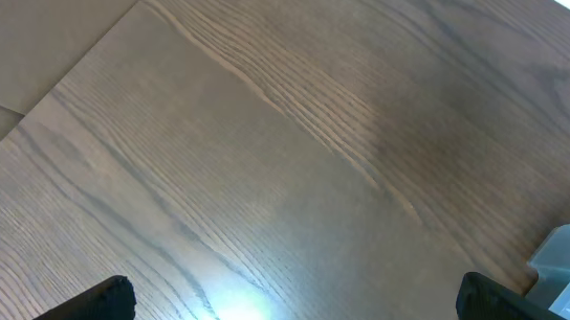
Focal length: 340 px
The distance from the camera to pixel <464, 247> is 39.5 cm.
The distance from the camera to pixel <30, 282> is 42.3 cm.
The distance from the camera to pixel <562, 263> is 32.9 cm.
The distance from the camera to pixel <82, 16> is 51.7 cm.
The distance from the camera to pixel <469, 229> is 40.0 cm.
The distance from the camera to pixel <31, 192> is 45.4 cm.
